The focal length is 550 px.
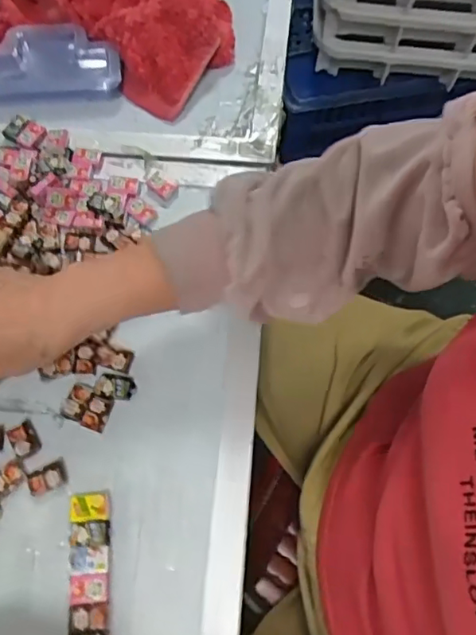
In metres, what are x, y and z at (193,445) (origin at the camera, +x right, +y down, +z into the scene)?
(-0.032, 0.092, 0.398)

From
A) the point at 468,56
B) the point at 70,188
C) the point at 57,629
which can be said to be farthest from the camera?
the point at 468,56

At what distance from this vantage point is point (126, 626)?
35.5 centimetres

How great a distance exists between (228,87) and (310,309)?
274 mm

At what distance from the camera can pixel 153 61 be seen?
50.3 centimetres

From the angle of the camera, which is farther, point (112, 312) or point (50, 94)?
point (50, 94)

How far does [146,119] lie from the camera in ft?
1.678

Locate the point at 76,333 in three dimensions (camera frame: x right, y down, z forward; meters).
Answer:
(-0.105, 0.010, 0.354)

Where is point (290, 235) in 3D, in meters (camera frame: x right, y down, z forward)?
(0.032, -0.050, 0.334)

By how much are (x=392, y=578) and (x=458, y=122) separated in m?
0.254

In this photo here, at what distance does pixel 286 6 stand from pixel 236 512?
0.501 m

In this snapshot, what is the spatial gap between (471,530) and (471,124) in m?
0.194

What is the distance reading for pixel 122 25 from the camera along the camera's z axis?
0.495m

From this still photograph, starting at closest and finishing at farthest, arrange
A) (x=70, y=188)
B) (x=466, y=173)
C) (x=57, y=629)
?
(x=466, y=173) < (x=57, y=629) < (x=70, y=188)

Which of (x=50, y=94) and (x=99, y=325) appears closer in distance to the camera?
(x=99, y=325)

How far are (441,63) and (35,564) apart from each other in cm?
78.9

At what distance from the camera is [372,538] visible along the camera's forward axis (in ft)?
1.152

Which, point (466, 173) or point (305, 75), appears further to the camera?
point (305, 75)

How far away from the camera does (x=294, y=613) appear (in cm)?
46.8

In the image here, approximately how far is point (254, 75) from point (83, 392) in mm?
340

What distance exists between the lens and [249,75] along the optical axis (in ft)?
1.730

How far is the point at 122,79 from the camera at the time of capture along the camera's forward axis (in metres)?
0.513

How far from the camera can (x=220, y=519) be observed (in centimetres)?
38.8
